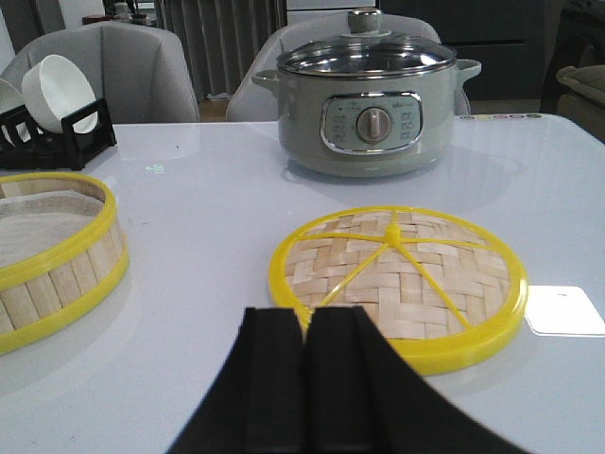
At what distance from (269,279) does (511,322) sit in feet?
0.627

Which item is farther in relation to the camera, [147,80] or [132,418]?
[147,80]

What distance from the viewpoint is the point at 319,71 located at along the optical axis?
552mm

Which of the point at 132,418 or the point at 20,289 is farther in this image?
the point at 20,289

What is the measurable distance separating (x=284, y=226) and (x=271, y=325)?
0.417m

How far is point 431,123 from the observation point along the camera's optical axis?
1.881 ft

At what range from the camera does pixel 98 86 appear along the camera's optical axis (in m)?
1.043

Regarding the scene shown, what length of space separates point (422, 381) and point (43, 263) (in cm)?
35.6

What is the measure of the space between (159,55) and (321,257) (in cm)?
74.7

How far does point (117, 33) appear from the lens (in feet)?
3.326

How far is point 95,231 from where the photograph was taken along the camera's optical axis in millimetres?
403

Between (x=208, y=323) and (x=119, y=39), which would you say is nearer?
(x=208, y=323)

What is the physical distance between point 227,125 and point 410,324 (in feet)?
2.062

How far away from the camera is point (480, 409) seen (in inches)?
11.71

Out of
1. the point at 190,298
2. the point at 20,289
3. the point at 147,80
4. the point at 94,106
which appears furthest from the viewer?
the point at 147,80

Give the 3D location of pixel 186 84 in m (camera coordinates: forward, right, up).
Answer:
(0.942, -0.227, 0.265)

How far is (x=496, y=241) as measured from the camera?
1.417ft

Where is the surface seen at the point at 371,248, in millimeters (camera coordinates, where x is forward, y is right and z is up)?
(401, 62, -28)

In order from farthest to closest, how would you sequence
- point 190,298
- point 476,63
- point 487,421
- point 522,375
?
1. point 476,63
2. point 190,298
3. point 522,375
4. point 487,421

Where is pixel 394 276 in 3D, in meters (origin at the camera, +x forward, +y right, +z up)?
(0.367, 0.075, -0.048)

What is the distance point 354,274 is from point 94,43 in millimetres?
928

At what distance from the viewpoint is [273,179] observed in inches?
25.24

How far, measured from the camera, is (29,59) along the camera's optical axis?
101.0cm
